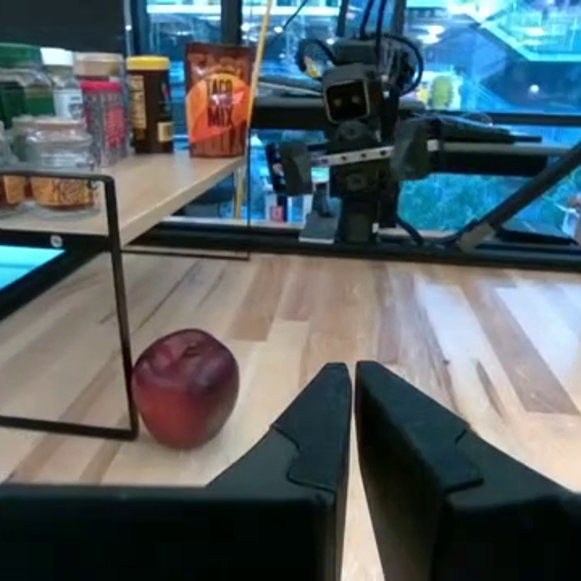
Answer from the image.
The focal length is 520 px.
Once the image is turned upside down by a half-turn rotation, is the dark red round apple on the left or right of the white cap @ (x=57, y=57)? left
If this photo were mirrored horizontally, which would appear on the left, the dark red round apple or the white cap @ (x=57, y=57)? the dark red round apple
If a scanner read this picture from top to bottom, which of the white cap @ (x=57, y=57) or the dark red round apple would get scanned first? the white cap
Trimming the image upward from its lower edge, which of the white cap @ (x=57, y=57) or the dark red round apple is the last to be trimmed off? the white cap
